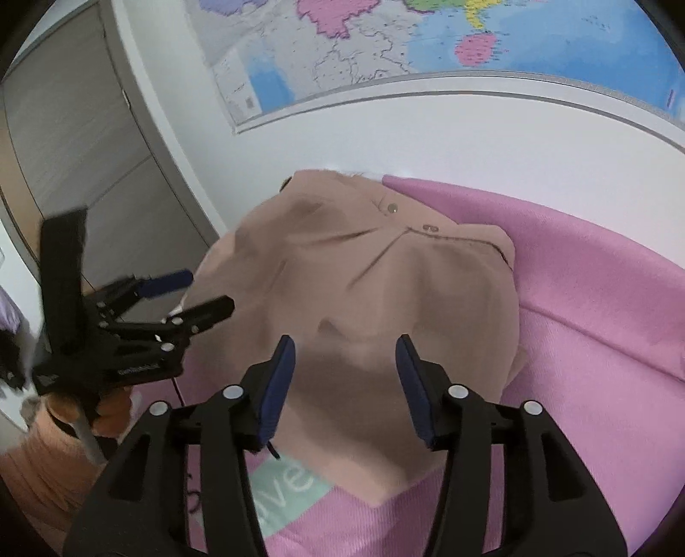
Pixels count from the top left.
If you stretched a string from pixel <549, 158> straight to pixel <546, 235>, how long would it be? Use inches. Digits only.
2.5
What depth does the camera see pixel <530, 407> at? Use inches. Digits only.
2.5
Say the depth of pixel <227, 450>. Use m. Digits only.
0.053
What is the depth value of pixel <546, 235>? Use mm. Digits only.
164
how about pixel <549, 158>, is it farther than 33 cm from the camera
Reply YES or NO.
NO.
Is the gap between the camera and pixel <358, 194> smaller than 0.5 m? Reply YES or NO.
YES.
